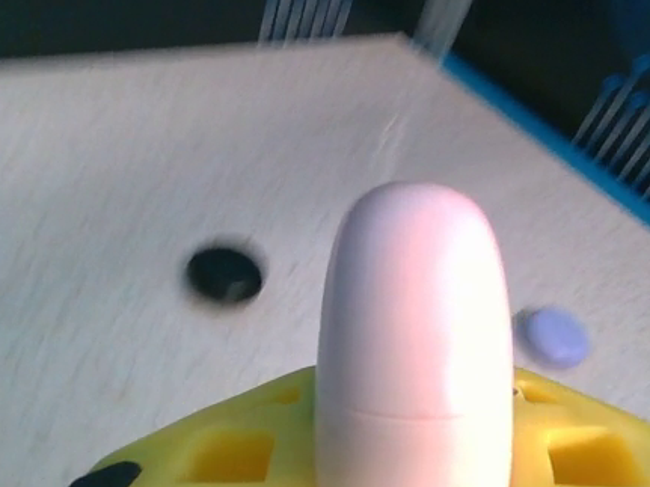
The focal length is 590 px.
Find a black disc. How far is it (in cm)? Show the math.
Pixel: (225, 273)
Edges: (186, 268), (262, 280)
Size in the image = √((262 − 186)² + (280 − 268)²) = 77 px
Physical size ≈ 4.7 cm
Distance = focal length × physical size / size in the image = 590 × 4.7 / 77 = 36.0 cm
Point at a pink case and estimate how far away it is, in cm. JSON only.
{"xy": [413, 353], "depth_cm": 5.9}
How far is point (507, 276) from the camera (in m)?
0.493
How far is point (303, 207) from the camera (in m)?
0.470
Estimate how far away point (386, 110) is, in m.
0.643
